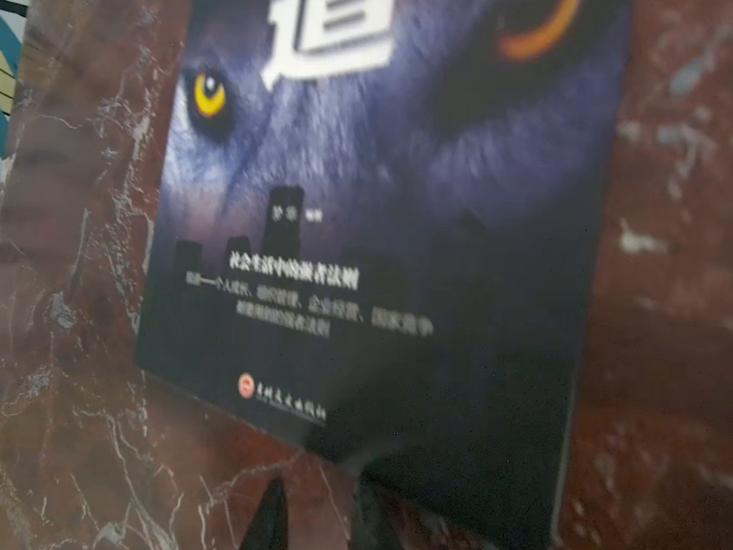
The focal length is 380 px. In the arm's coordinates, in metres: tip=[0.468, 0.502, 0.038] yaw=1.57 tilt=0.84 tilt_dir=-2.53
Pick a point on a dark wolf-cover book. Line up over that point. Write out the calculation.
Dark wolf-cover book: at (391, 132)
Where the gripper would land: (351, 479)
Gap right in the image ≈ 0.022 m
Gap up in the image ≈ 0.087 m
Image right, in the arm's axes = (cos(yaw), sin(yaw)) = (cos(1.57), sin(1.57)) = (0.001, 1.000)
Image up, in the arm's axes = (-sin(yaw), cos(yaw)) = (-1.000, 0.001)
Move = gap right × image right + gap up × image up = 0.022 × (0.001, 1.000) + 0.087 × (-1.000, 0.001) = (-0.087, 0.022) m
Target = tip + move = (0.468, 0.502) + (-0.087, 0.022) = (0.381, 0.524) m
Length of the move = √((-0.087)² + 0.022²) = 0.090 m
Already lined up (within 0.02 m)? 0.090 ≥ 0.02, so no
